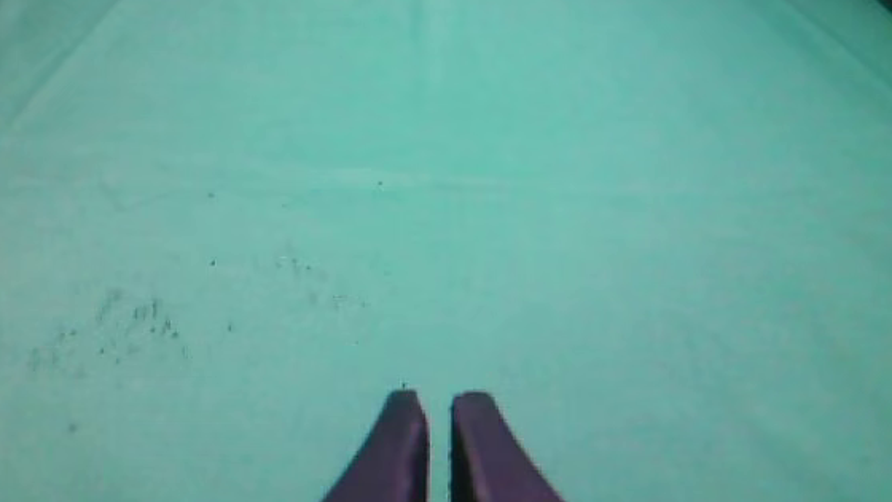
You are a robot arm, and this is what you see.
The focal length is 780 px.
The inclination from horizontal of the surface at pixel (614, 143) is 0°.
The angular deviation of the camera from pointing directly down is 49°.
